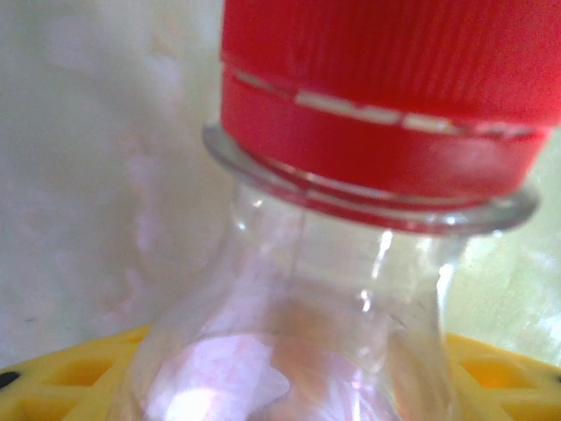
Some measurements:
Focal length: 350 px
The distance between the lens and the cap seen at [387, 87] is 3.2 in.
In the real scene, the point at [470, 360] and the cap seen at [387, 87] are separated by 2.5 in, point to point.
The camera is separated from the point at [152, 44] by 3.5 in.
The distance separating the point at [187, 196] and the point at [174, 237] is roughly 0.6 in.
